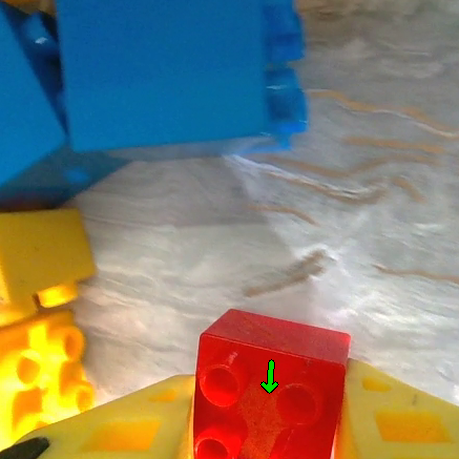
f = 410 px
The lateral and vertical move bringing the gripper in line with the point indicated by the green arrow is 0.1 centimetres to the right and 1.0 centimetres up.
